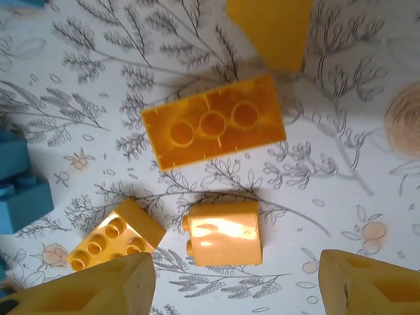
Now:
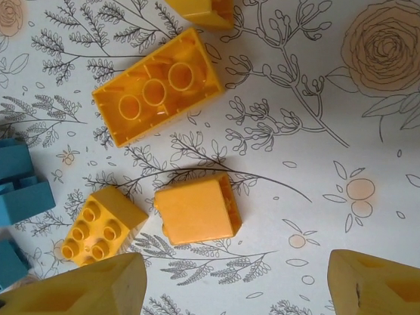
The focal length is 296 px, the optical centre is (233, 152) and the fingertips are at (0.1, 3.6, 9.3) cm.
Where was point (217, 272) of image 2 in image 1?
[228, 288]
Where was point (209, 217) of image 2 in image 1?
[239, 241]
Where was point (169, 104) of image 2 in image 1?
[224, 138]
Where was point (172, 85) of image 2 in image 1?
[234, 122]
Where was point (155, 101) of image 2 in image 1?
[211, 133]
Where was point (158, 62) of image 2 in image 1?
[222, 96]
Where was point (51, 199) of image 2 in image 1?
[50, 201]
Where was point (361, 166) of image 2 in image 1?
[379, 212]
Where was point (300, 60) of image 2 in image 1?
[348, 115]
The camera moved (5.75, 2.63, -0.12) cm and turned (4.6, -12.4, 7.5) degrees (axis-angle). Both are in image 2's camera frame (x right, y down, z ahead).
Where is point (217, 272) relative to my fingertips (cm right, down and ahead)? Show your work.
In image 1: (228, 288)
Lens distortion: small
Without the rotation = (228, 288) rotated by (-4.6, 12.4, -7.5) degrees = (315, 317)
Disparity in x = 315 - 217 = 98 px
Pixels from centre = 315 - 233 = 82 px
Depth = (focal length × move right - pixels from centre × move ahead) / disparity = (296 × 5.75 - 82 × (-0.12)) / 98 = (1702 - (-9.84)) / 98 = 1711.84 / 98 = 17.5 cm
Right of the camera = (x - centre x) × depth / focal length = (217 - 233) × 17.5 / 296 = -0.9 cm
Down from the camera = (y - centre y) × depth / focal length = (272 - 152) × 17.5 / 296 = 7.1 cm
From the fingertips = (right, down, depth) - fingertips = (-0.9, 7.1, 17.5) - (0.1, 3.6, 9.3) = (-1.0, 3.5, 8.2) cm
Between the fingers? no
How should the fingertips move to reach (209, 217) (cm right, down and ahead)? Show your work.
In image 1: (239, 241)
Lens distortion: small
Without the rotation = (239, 241) rotated by (-4.6, 12.4, -7.5) degrees = (319, 265)
Disparity in x = 319 - 209 = 110 px
Pixels from centre = 319 - 233 = 86 px
Depth = (focal length × move right - pixels from centre × move ahead) / disparity = (296 × 5.75 - 86 × (-0.12)) / 110 = (1702 - (-10.32)) / 110 = 1712.32 / 110 = 15.6 cm
Right of the camera = (x - centre x) × depth / focal length = (209 - 233) × 15.6 / 296 = -1.3 cm
Down from the camera = (y - centre y) × depth / focal length = (217 - 152) × 15.6 / 296 = 3.4 cm
From the fingertips = (right, down, depth) - fingertips = (-1.3, 3.4, 15.6) - (0.1, 3.6, 9.3) = (-1.4, -0.2, 6.3) cm
Between the fingers? no
